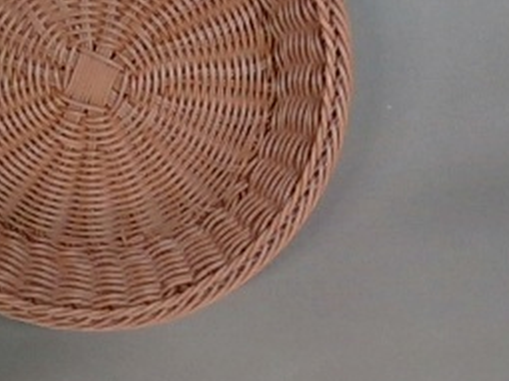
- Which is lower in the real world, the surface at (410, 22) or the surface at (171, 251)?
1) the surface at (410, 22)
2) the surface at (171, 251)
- 1) the surface at (410, 22)
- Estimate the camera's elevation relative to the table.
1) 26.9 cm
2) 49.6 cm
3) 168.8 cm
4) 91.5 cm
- 2) 49.6 cm
